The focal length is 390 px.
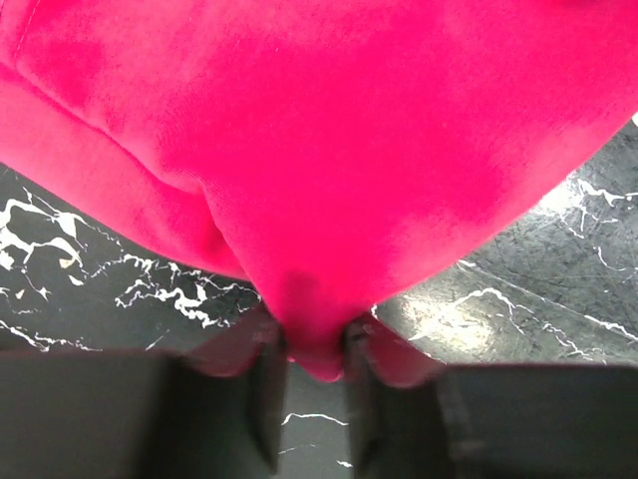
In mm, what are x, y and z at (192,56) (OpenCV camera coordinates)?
(-40, -59, 122)

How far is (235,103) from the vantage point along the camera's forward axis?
12.4 cm

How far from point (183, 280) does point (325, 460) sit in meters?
0.10

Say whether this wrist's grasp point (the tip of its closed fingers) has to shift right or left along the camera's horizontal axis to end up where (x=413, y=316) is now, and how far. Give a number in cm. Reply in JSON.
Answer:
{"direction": "right", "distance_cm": 3.9}

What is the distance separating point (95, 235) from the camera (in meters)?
0.15

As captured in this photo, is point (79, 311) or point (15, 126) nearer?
point (15, 126)

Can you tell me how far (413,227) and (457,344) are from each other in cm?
6.2

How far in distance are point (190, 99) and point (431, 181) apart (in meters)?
0.08

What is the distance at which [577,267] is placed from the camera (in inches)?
5.73

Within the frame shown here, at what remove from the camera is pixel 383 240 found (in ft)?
0.41

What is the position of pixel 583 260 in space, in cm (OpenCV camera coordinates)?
(9.9, 0.7, 14.5)

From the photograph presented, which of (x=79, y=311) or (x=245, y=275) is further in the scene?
(x=79, y=311)

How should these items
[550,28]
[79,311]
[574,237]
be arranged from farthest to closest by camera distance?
[79,311], [574,237], [550,28]

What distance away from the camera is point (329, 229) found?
5.00 inches

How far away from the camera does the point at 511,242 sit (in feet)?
0.47

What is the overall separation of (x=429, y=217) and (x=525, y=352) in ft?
0.26

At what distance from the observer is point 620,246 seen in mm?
143

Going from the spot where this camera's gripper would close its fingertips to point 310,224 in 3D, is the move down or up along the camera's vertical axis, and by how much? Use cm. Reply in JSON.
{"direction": "up", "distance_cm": 2.6}

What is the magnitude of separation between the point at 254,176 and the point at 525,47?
9.1 centimetres

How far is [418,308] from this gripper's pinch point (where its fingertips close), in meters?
0.04

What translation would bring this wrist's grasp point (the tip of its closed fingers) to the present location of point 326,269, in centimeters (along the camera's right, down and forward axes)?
(0.4, -1.1, -2.1)

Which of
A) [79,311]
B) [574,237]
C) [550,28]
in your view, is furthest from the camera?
[79,311]

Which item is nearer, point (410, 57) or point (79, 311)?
point (410, 57)

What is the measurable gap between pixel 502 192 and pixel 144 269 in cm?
13.6

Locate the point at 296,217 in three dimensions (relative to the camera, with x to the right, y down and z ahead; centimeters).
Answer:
(-0.8, -0.9, 12.7)

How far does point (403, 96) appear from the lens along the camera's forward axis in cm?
11.8

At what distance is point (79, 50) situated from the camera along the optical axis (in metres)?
0.12
